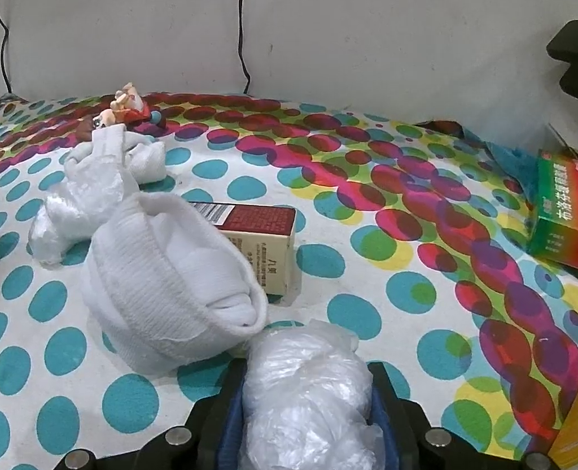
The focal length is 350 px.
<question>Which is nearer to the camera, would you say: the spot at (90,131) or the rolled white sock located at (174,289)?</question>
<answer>The rolled white sock located at (174,289)</answer>
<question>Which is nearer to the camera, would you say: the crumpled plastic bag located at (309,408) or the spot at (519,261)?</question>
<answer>The crumpled plastic bag located at (309,408)</answer>
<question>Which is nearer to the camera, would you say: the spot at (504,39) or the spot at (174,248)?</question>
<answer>The spot at (174,248)</answer>
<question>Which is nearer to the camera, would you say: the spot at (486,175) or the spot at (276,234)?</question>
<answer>The spot at (276,234)</answer>
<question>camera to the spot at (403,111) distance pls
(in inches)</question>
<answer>~11.7 inches</answer>
